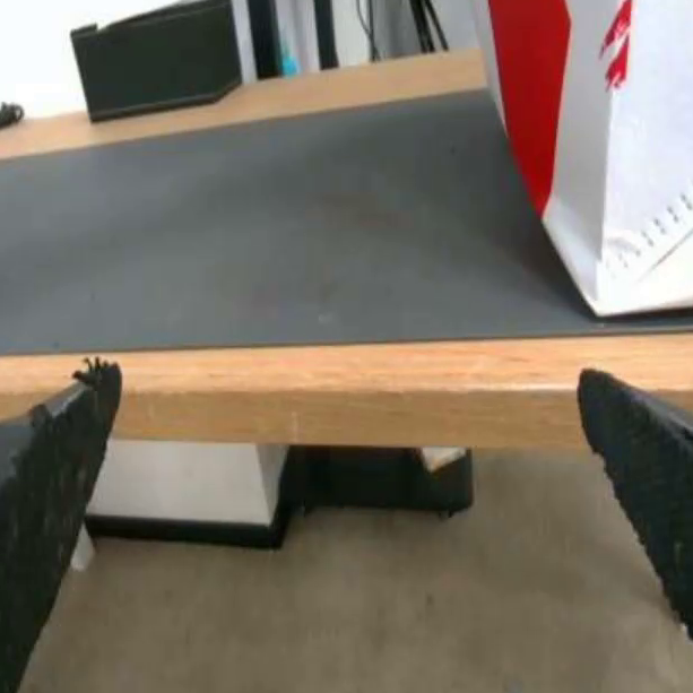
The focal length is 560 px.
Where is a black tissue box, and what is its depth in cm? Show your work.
Position in the image: (167, 58)
Edges: (81, 79), (237, 43)
Size in the image = sqrt((237 - 81)^2 + (79 - 43)^2) = 160 px
True size ≈ 22.0 cm
Distance from the camera = focal length * true size / size in the image = 560 * 22.0 / 160 = 77.0 cm
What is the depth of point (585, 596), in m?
1.119
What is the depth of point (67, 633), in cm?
124.7
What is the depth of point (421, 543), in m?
1.270
